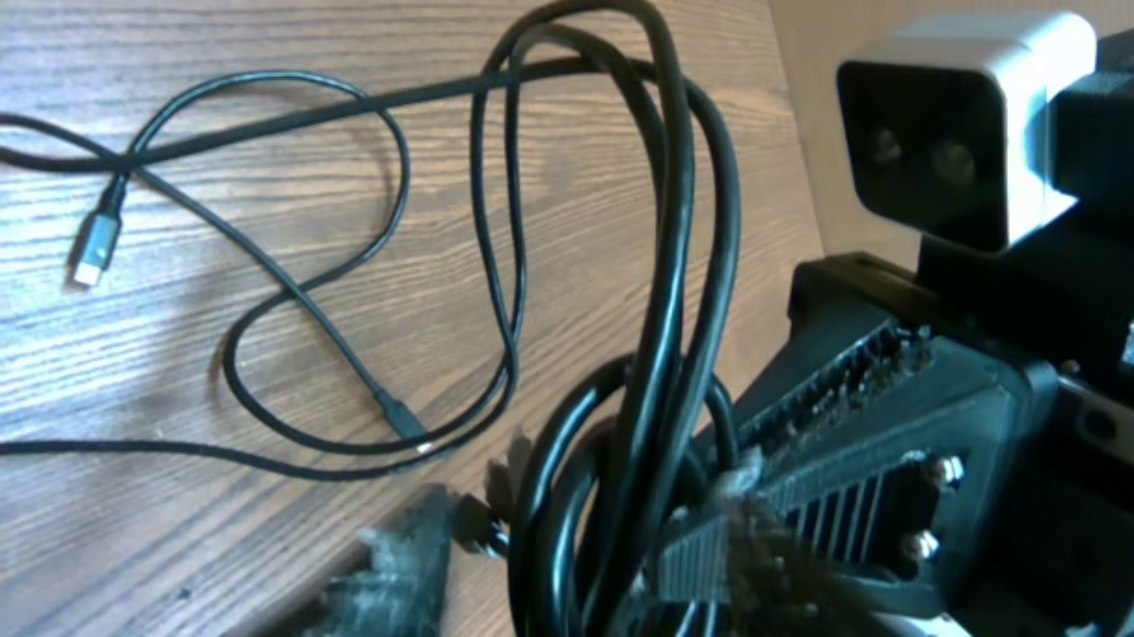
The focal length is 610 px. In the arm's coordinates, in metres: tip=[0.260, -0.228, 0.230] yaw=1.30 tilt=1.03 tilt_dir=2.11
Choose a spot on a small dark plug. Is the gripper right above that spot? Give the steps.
Small dark plug: at (403, 420)
Where the gripper would land: (575, 514)
Error right in the picture ≈ 0.113 m, after correcting for the viewing angle (in raw pixels, the point is left of the landing spot)
Error up in the picture ≈ 0.019 m
Picture right, in the arm's axes = (cos(yaw), sin(yaw)) = (cos(1.30), sin(1.30)) = (0.267, 0.964)
Picture up, in the arm's axes = (-sin(yaw), cos(yaw)) = (-0.964, 0.267)
Move = error right × picture right + error up × picture up = 0.113 × (0.267, 0.964) + 0.019 × (-0.964, 0.267) = (0.012, 0.114) m
Target = tip + move = (0.260, -0.228) + (0.012, 0.114) = (0.272, -0.114) m
Length of the move = √(0.012² + 0.114²) = 0.115 m
Lined up (within 0.02 m)? 0.115 ≥ 0.02, so no
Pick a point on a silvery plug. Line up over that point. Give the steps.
Silvery plug: at (88, 261)
Where the gripper would land: (575, 514)
Error right in the picture ≈ -0.034 m
Error up in the picture ≈ 0.076 m
Picture right, in the arm's axes = (cos(yaw), sin(yaw)) = (cos(1.30), sin(1.30)) = (0.267, 0.964)
Picture up, in the arm's axes = (-sin(yaw), cos(yaw)) = (-0.964, 0.267)
Move = error right × picture right + error up × picture up = -0.034 × (0.267, 0.964) + 0.076 × (-0.964, 0.267) = (-0.082, -0.012) m
Target = tip + move = (0.260, -0.228) + (-0.082, -0.012) = (0.178, -0.240) m
Length of the move = √((-0.082)² + (-0.012)²) = 0.083 m
Already lined up (within 0.02 m)? 0.083 ≥ 0.02, so no
